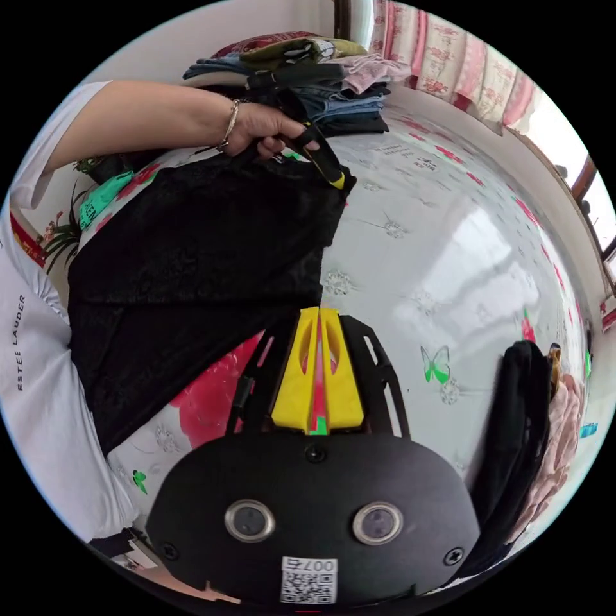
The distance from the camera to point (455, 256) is 25.4 centimeters.
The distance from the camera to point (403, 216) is 28.1 centimeters.
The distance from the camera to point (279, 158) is 33.3 centimeters.
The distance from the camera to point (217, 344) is 19.6 centimeters.
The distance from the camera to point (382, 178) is 32.6 centimeters.
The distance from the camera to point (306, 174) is 30.8 centimeters.
